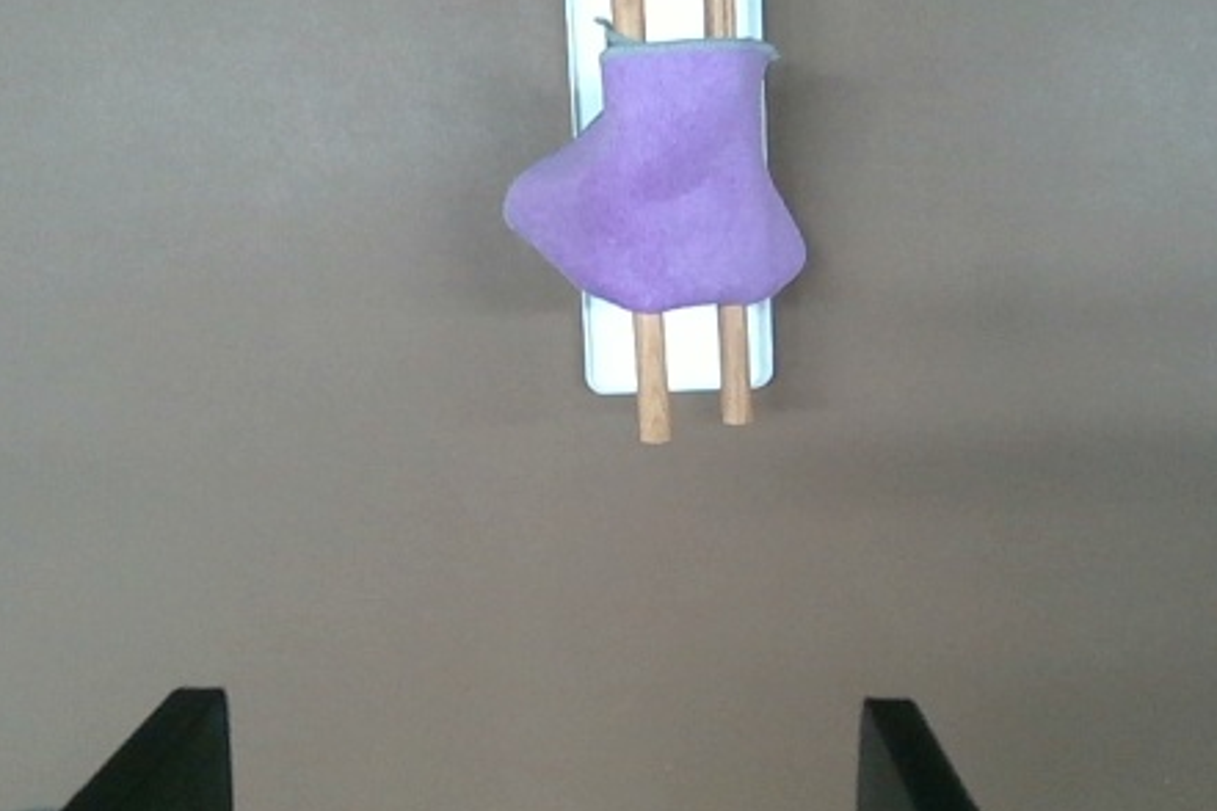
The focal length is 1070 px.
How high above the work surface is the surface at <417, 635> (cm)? 0.0 cm
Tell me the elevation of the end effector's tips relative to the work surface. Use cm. 45.8 cm
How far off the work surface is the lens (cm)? 61.0 cm
